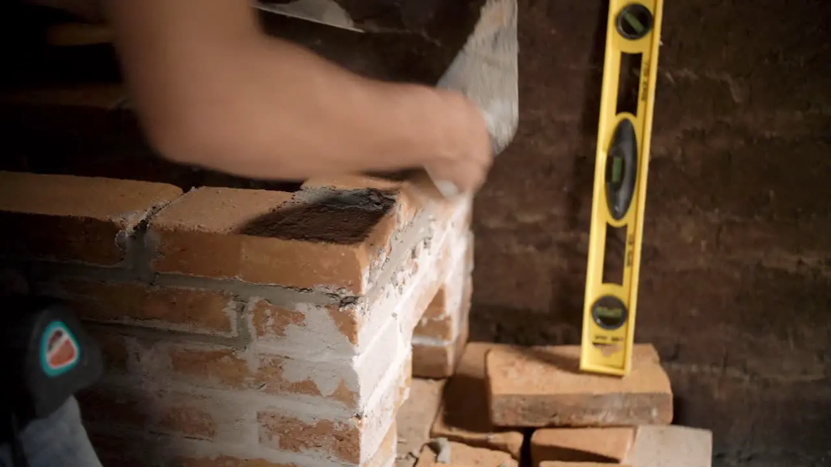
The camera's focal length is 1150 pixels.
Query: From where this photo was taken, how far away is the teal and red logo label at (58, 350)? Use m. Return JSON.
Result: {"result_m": 0.921}
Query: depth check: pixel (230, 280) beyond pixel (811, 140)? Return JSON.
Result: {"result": false}
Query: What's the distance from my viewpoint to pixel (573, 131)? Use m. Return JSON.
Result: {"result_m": 1.568}
